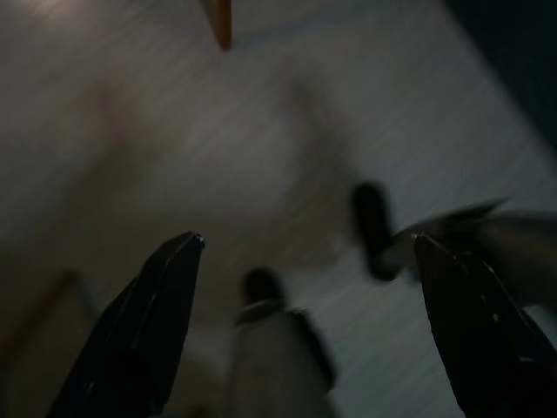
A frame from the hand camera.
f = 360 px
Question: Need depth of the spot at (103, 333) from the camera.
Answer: 6.8 cm

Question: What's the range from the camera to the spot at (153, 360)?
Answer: 7.2 cm

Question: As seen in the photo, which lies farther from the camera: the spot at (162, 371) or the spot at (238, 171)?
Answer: the spot at (238, 171)

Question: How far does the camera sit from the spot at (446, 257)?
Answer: 9.2 cm

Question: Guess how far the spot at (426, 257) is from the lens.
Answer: 10.4 cm

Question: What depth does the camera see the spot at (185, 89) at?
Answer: 60.3 cm

